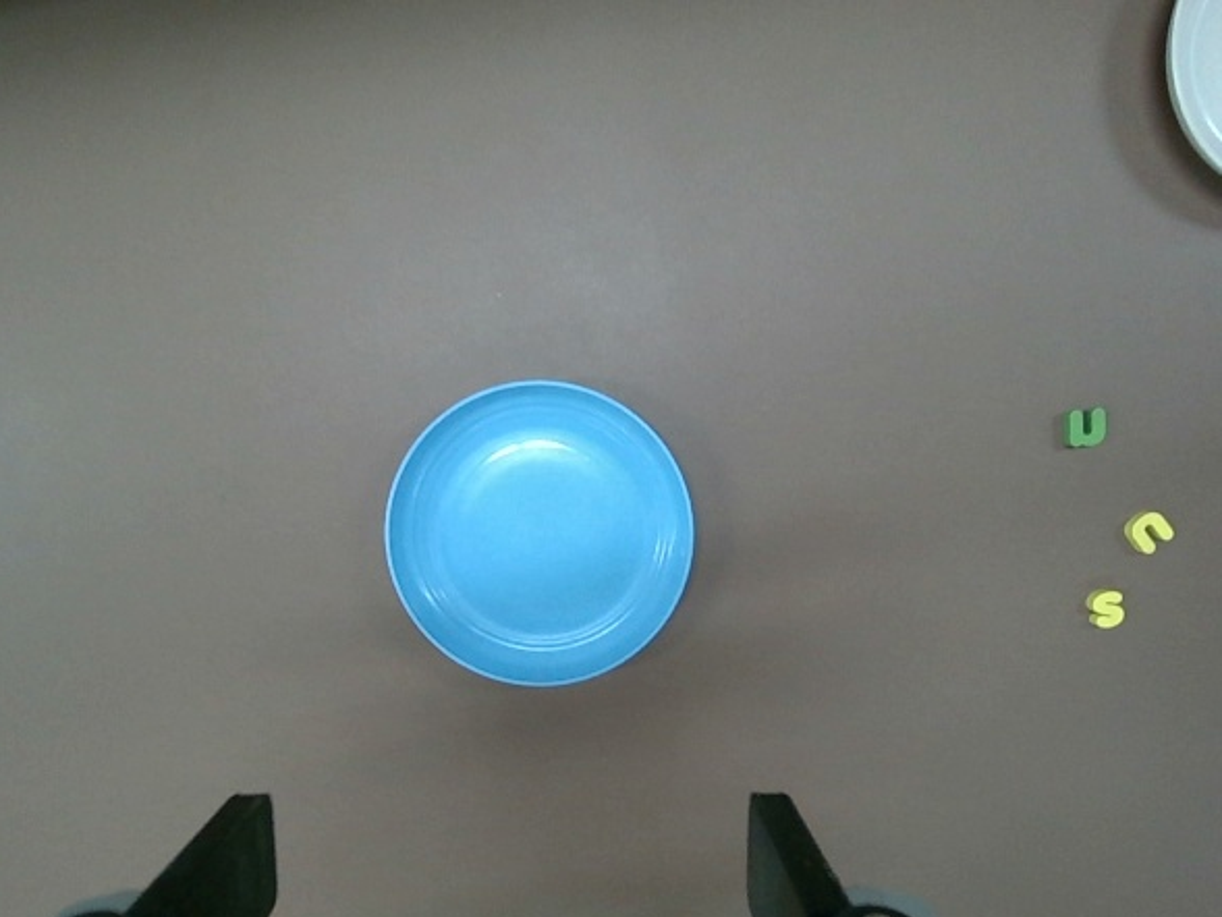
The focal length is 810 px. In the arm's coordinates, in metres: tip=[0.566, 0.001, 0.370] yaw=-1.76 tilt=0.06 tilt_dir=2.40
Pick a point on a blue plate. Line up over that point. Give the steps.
Blue plate: at (538, 538)
Spot straight below the gripper: (567, 523)
Offset right in the image ≈ -0.020 m
Offset up in the image ≈ -0.009 m
Image right, in the arm's axes = (cos(yaw), sin(yaw)) = (cos(-1.76), sin(-1.76)) = (-0.188, -0.982)
Image up, in the arm's axes = (-sin(yaw), cos(yaw)) = (0.982, -0.188)
Move = offset right · image right + offset up · image up = -0.020 · (-0.188, -0.982) + (-0.009) · (0.982, -0.188) = (-0.005, 0.021) m
Target = tip + move = (0.566, 0.001) + (-0.005, 0.021) = (0.561, 0.022) m
Length of the move = √((-0.005)² + 0.021²) = 0.022 m
Lined up before the move (within 0.02 m)? 0.022 ≥ 0.02, so no
